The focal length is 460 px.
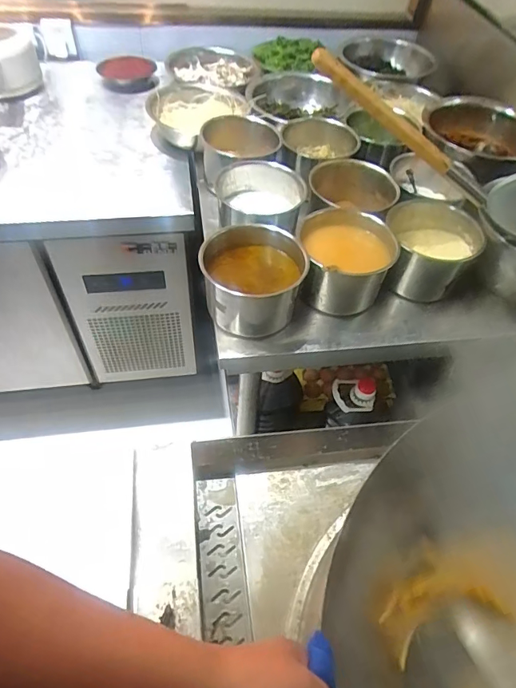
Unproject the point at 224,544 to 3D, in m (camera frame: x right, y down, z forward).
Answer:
(-0.044, 0.262, 0.594)

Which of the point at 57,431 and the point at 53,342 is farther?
the point at 57,431

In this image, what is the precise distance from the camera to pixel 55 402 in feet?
4.784

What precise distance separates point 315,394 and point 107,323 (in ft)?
1.990

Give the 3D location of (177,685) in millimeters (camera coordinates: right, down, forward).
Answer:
(-55, 235, 313)

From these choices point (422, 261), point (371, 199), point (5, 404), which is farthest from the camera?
point (5, 404)

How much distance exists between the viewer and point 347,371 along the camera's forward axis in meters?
1.342

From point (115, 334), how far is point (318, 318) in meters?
0.637

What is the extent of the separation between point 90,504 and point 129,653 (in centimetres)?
127.2

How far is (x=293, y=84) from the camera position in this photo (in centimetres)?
119.3

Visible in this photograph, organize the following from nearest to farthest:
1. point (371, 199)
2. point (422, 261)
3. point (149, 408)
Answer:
point (422, 261), point (371, 199), point (149, 408)

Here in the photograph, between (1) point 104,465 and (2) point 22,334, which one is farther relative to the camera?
(1) point 104,465

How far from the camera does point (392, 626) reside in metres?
0.458

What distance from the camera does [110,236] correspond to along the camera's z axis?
975 millimetres

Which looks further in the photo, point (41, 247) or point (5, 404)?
point (5, 404)

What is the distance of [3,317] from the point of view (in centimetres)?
108.3

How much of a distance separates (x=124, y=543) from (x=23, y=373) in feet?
2.047

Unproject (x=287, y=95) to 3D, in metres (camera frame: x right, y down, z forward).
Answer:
(0.078, -0.665, 1.217)

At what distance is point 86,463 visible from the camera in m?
1.447

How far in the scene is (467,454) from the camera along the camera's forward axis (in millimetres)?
428

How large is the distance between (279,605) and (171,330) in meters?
0.841

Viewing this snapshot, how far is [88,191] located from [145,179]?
158 millimetres

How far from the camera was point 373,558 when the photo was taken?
16.35 inches
